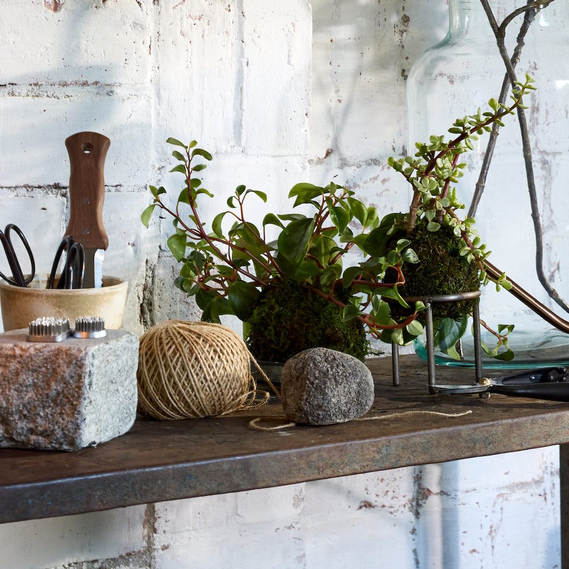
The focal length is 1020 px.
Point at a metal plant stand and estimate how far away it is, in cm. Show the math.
Position in the image: (431, 336)
Edge pixels: (398, 385), (475, 290)
Span in the image = sqrt((475 - 398)**2 + (385 - 290)**2) = 122 px
Actual span ~ 12.7 cm
Distance from the camera = focal length * actual span / span in the image = 1020 * 12.7 / 122 = 106.2 cm
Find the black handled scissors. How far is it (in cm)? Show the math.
Position in the image: (69, 265)
Edge pixels: (64, 288), (72, 237)
Span in the image = sqrt((72 - 64)**2 + (288 - 237)**2) = 52 px
Actual span ~ 5.0 cm
Distance from the camera = focal length * actual span / span in the image = 1020 * 5.0 / 52 = 98.1 cm
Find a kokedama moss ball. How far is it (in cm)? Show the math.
Position in the image: (302, 324)
Edge pixels: (249, 318), (365, 332)
Span in the image = sqrt((365 - 249)**2 + (332 - 318)**2) = 117 px
Actual span ~ 12.2 cm
Distance from the camera = focal length * actual span / span in the image = 1020 * 12.2 / 117 = 106.4 cm
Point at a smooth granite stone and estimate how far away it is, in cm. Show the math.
Position in the image: (325, 387)
Edge pixels: (280, 385), (373, 389)
Span in the image = sqrt((373 - 280)**2 + (389 - 385)**2) = 93 px
Actual span ~ 8.5 cm
Distance from the camera = focal length * actual span / span in the image = 1020 * 8.5 / 93 = 93.2 cm
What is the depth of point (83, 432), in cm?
87.7
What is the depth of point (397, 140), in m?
1.43
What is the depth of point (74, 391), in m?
0.87
